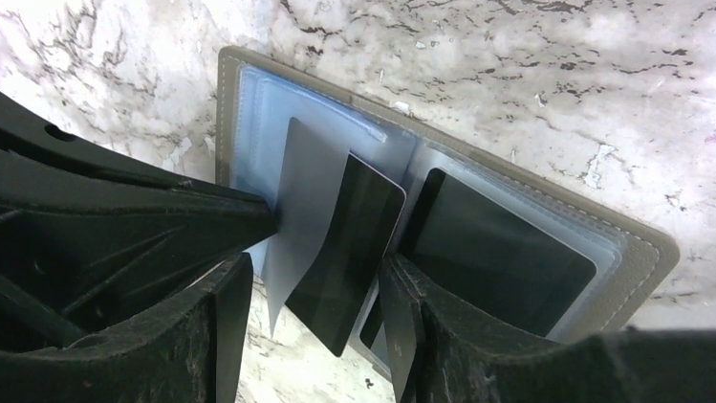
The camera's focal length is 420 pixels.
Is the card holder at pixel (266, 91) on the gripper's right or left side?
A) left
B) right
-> A
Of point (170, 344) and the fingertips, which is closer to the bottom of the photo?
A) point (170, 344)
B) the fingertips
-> A
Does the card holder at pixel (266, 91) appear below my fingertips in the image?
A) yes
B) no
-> B
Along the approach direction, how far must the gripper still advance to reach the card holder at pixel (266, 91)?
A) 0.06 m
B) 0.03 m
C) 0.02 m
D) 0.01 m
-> A
